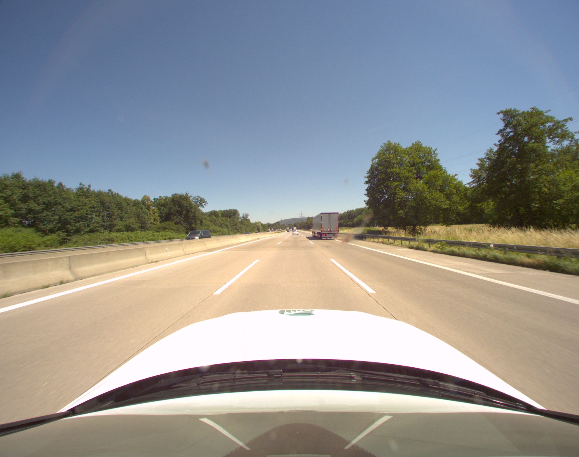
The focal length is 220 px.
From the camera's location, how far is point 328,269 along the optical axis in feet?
27.1

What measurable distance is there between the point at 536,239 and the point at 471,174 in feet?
72.6

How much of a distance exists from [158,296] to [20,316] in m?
2.20

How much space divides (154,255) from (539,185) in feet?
117

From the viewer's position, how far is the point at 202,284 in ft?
20.6

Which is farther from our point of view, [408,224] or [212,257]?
[408,224]

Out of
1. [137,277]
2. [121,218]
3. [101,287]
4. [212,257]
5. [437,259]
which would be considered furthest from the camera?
[121,218]

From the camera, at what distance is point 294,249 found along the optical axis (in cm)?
1682

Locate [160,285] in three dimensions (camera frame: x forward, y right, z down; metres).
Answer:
(6.10, -3.74, 1.63)

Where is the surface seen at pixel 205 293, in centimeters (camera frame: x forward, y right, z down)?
(537, -219, 161)

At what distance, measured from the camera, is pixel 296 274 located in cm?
732

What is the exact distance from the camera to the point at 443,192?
86.6 ft

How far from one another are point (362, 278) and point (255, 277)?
132 inches

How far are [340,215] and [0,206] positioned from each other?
144 ft

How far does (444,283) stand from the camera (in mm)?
5824

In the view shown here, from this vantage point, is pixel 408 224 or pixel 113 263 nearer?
pixel 113 263

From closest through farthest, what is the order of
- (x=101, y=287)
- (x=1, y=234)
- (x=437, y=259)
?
1. (x=101, y=287)
2. (x=437, y=259)
3. (x=1, y=234)

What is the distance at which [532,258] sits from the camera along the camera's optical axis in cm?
809

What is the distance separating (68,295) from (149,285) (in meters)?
1.66

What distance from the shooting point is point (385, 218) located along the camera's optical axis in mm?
33154

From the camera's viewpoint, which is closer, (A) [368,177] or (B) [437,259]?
(B) [437,259]

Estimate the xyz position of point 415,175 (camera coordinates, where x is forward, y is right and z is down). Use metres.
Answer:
(30.95, 17.48, -7.37)

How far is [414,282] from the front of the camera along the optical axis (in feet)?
20.0
